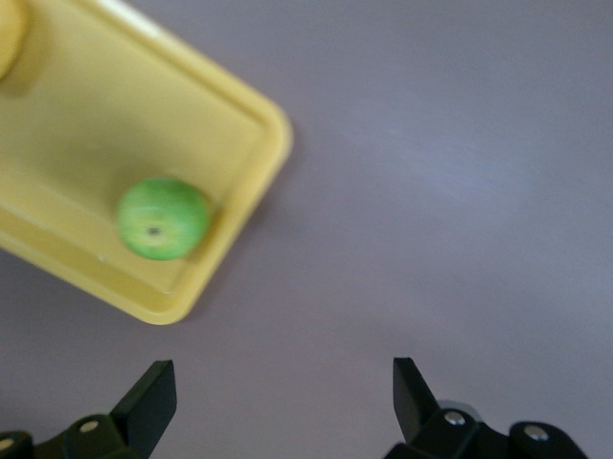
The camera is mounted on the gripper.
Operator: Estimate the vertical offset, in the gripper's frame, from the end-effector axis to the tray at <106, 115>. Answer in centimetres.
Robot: up: 15.0
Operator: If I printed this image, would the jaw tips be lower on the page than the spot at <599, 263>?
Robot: Yep
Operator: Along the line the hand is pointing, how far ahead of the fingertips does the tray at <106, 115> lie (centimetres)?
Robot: 21.7
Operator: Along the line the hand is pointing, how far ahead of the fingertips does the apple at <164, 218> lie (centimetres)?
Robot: 16.0
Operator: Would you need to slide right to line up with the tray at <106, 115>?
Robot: Nope
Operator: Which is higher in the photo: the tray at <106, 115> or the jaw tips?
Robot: The tray at <106, 115>
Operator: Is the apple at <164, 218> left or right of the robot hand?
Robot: left
